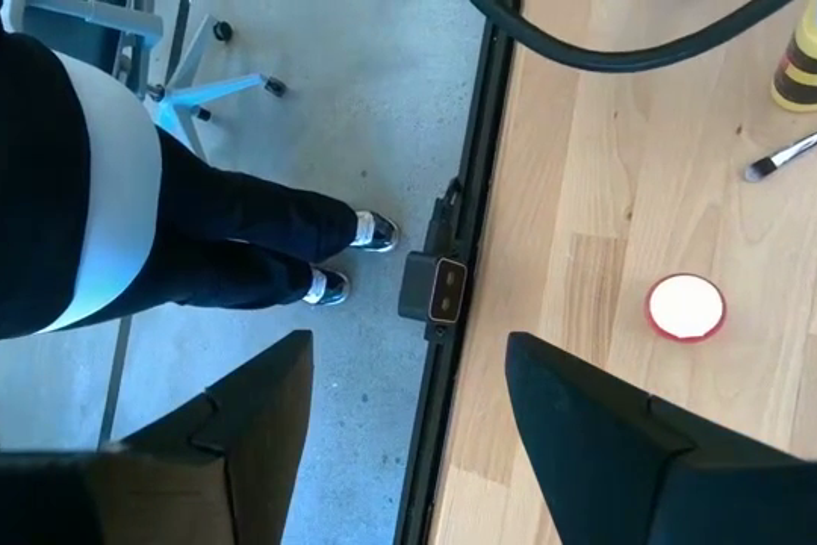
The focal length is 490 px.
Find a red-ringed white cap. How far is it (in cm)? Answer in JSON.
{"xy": [686, 308], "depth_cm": 21.3}
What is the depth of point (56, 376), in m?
2.17
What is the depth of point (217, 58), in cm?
182.7
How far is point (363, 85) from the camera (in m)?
1.47
